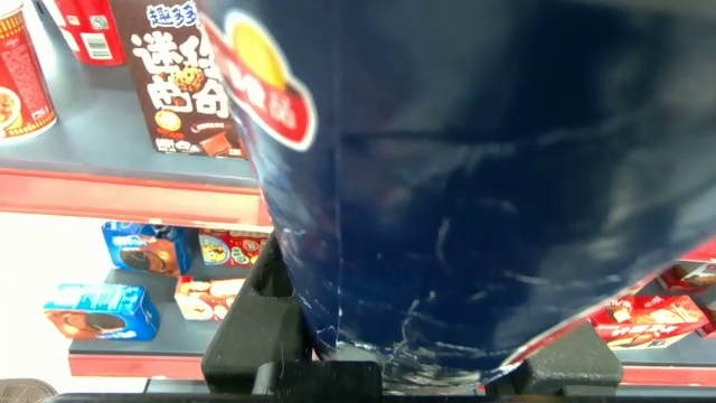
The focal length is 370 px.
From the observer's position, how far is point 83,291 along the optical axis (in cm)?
55.2

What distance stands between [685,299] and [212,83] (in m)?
0.904

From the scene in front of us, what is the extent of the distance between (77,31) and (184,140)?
0.210 metres

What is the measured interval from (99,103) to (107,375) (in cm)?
46.2

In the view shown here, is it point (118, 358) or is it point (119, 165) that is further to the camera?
point (118, 358)

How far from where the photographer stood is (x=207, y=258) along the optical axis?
0.702 metres

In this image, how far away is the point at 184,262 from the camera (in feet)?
2.227

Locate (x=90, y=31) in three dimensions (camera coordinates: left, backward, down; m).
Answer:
(0.295, -0.400, -0.191)

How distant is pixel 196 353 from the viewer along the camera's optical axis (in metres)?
0.599

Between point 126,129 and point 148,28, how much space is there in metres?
0.130

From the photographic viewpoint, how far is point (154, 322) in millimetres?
601

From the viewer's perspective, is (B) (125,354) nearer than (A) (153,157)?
No

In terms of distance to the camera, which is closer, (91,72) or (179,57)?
(179,57)

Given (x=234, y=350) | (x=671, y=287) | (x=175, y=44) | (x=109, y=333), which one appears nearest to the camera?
(x=234, y=350)

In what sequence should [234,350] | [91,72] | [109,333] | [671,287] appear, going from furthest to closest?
[671,287]
[109,333]
[91,72]
[234,350]

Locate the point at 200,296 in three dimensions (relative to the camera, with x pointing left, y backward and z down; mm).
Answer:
(255, -593, 148)

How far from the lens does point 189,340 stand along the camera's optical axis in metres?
0.610

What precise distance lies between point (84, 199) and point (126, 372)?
41.4 cm

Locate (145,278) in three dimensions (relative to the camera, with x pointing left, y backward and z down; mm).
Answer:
(386, -664, 134)

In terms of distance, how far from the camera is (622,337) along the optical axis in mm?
683

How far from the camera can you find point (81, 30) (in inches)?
15.67

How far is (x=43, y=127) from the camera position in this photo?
1.101 feet

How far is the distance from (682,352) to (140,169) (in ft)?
3.375
